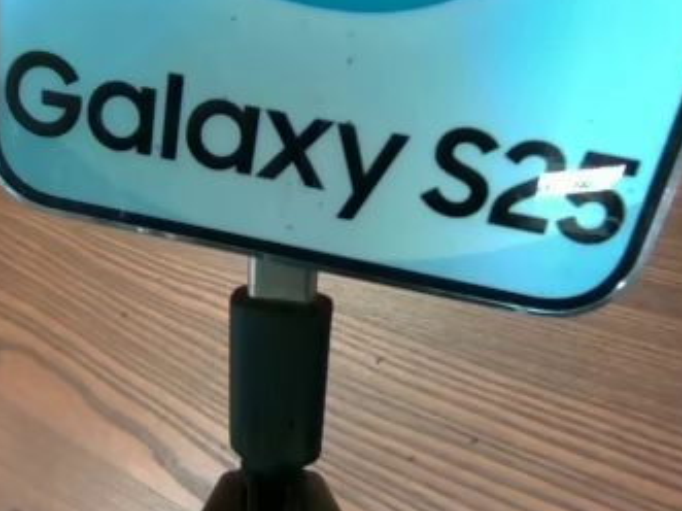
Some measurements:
### The spot at pixel (281, 38) and the spot at pixel (182, 363): which is further from the camera? Answer in a sentence.
In this photo, of the spot at pixel (281, 38) and the spot at pixel (182, 363), the more distant one is the spot at pixel (182, 363).

### How far away from the viewer does the spot at pixel (341, 87) sit? Answer in a sentence.
Seen from the camera, the spot at pixel (341, 87) lies at a depth of 0.062 m.

### What distance separates the spot at pixel (590, 225) from the camera? Answer in a sentence.
The spot at pixel (590, 225) has a depth from the camera of 0.064 m.

### Quick one: depth of the spot at pixel (530, 483)? Answer in a sentence.
The distance from the camera to the spot at pixel (530, 483) is 0.322 m.

### I'd like the distance from the camera to the spot at pixel (91, 466). Answer in a sentence.
The camera is separated from the spot at pixel (91, 466) by 0.460 m.

### Checking: how far is the spot at pixel (450, 219) from my camera right now? Answer in a sentence.
From the viewpoint of this photo, the spot at pixel (450, 219) is 0.065 m away.

### How far off is the spot at pixel (281, 38) from the spot at pixel (450, 219)? Answer in a sentence.
As the crow flies, the spot at pixel (450, 219) to the spot at pixel (281, 38) is 0.023 m.

